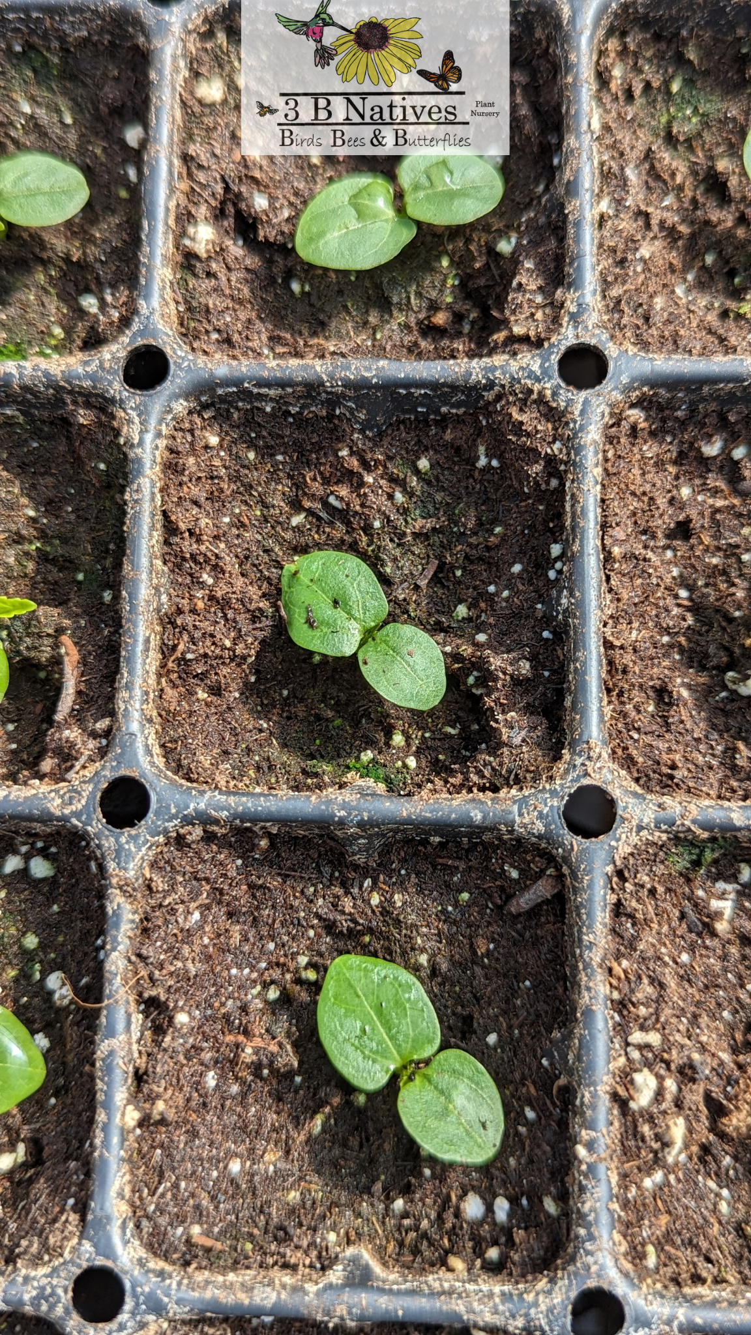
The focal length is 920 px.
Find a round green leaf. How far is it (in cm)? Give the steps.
Position in the image: (374, 1020)
Opposite edges: (349, 955), (393, 1071)
Size in pixels = √((393 − 349)² + (1071 − 955)²) = 124 px
True size ≈ 1.3 cm
Depth = focal length × true size / size in pixels = 920 × 1.3 / 124 = 9.6 cm
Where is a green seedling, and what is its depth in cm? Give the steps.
Position in the image: (376, 218)
Opposite edges: (296, 244), (499, 173)
Size in pixels = √((499 − 296)² + (244 − 173)²) = 215 px
True size ≈ 2.5 cm
Depth = focal length × true size / size in pixels = 920 × 2.5 / 215 = 10.7 cm
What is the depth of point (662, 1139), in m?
0.098
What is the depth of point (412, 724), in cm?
11.1
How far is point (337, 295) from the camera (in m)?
0.114
